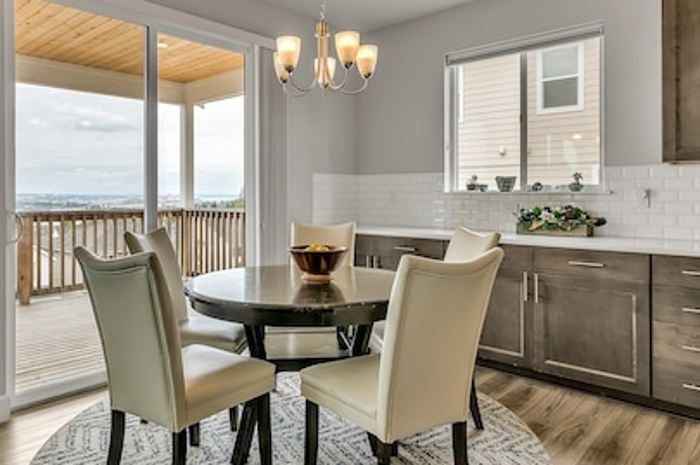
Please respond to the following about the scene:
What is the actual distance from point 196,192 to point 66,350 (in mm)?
1385

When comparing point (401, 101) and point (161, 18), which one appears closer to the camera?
point (161, 18)

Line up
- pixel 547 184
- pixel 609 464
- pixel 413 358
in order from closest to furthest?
1. pixel 413 358
2. pixel 609 464
3. pixel 547 184

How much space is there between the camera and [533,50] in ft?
13.3

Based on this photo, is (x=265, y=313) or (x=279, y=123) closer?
(x=265, y=313)

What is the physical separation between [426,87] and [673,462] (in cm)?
316

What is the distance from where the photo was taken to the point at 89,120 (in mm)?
3177

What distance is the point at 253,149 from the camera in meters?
4.12

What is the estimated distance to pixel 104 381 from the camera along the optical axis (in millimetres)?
3253

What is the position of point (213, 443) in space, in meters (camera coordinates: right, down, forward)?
(-0.65, 0.99, 2.53)

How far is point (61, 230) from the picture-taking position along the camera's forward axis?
3.42 metres

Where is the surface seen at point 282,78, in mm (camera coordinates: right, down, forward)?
(-327, -735, 2494)

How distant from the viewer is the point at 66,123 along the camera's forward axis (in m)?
3.08

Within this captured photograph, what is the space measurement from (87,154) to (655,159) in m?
3.60

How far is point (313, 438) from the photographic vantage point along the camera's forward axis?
7.14ft

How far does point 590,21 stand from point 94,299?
3.59 meters

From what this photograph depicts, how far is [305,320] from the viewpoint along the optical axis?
1.98m

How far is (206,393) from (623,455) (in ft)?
6.28

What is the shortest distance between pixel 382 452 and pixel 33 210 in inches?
96.1

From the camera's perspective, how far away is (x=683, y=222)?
350cm

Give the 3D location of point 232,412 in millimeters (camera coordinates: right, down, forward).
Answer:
(-590, 884, 2656)

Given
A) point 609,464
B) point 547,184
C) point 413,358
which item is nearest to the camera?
point 413,358
